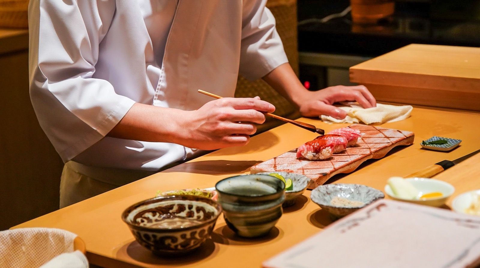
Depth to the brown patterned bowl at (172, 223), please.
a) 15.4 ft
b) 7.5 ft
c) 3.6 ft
c)
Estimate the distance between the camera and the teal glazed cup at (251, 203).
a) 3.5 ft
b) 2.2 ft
a)
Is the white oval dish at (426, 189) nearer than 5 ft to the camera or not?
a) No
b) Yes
b)
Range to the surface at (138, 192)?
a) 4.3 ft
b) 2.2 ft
a)
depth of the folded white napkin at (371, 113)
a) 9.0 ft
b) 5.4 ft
b)
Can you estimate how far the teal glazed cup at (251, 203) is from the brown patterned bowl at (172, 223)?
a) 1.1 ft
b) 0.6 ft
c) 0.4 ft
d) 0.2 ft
c)
